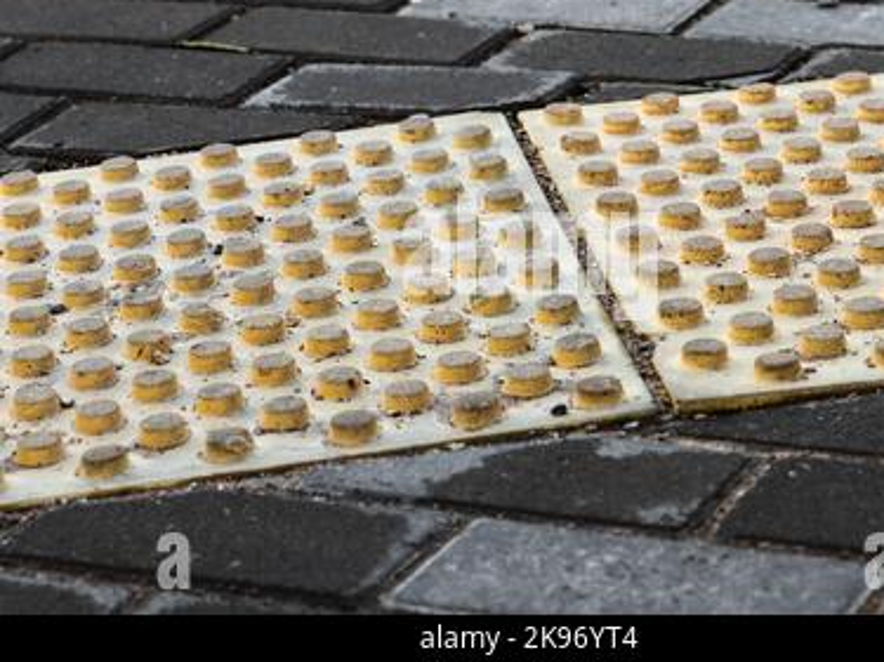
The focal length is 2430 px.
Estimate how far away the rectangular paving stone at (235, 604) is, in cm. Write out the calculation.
Opposite edges: (131, 610), (316, 610)
Physical span ≈ 21.0 cm
Apparent span = 316 - 131 = 185 px
Depth = focal length · physical span / apparent span = 2430 · 21.0 / 185 = 275.8 cm
